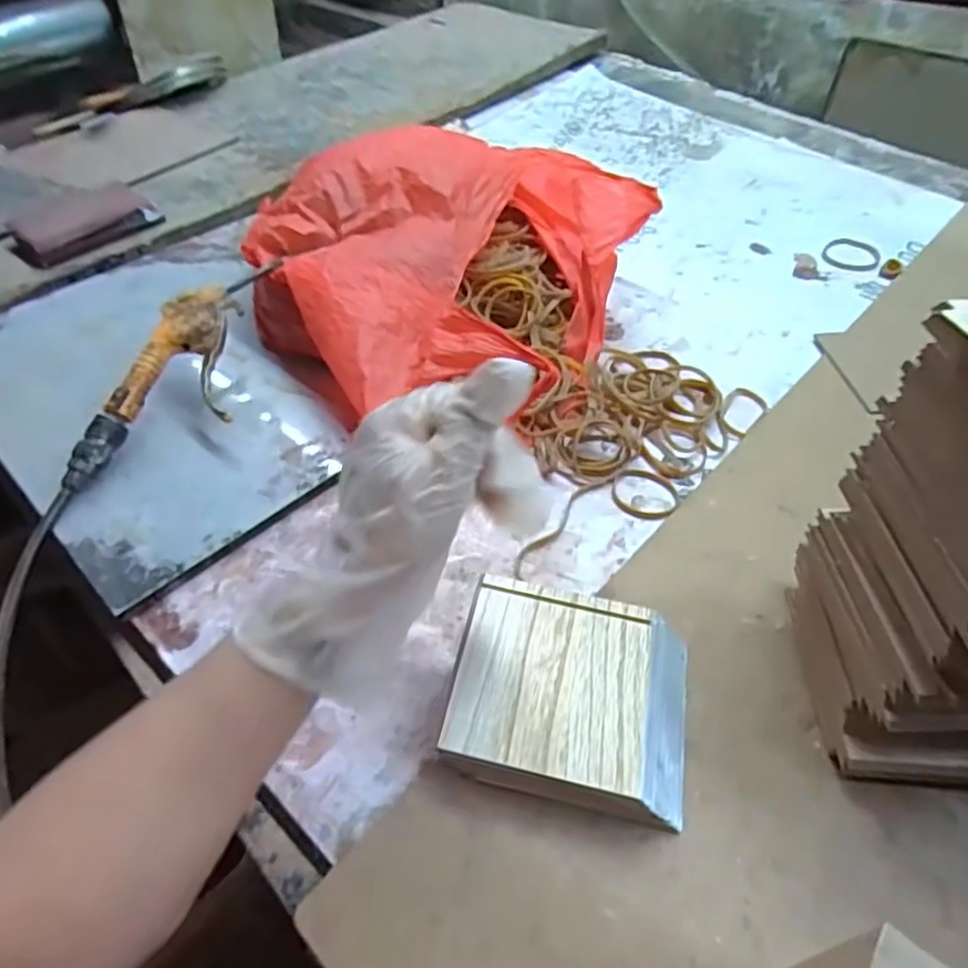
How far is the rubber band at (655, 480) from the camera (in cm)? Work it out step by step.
Opposite edges: (611, 497), (680, 497)
Actual span ≈ 5.2 cm
Span in the image = 680 - 611 = 69 px
Focal length ≈ 660 px
Depth = focal length * actual span / span in the image = 660 * 5.2 / 69 = 49.7 cm
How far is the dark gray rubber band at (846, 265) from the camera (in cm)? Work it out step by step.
Opposite edges: (822, 250), (880, 263)
Actual span ≈ 6.5 cm
Span in the image = sqrt((880 - 822)^2 + (263 - 250)^2) = 59 px
Depth = focal length * actual span / span in the image = 660 * 6.5 / 59 = 72.7 cm
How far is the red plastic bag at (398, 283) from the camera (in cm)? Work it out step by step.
Opposite edges: (255, 215), (656, 212)
Actual span ≈ 36.2 cm
Span in the image = sqrt((656 - 255)^2 + (215 - 212)^2) = 401 px
Depth = focal length * actual span / span in the image = 660 * 36.2 / 401 = 59.6 cm
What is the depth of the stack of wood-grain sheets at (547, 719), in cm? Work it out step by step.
Opposite edges: (453, 665), (684, 726)
Actual span ≈ 13.5 cm
Span in the image = sqrt((684 - 453)^2 + (726 - 665)^2) = 239 px
Depth = focal length * actual span / span in the image = 660 * 13.5 / 239 = 37.3 cm
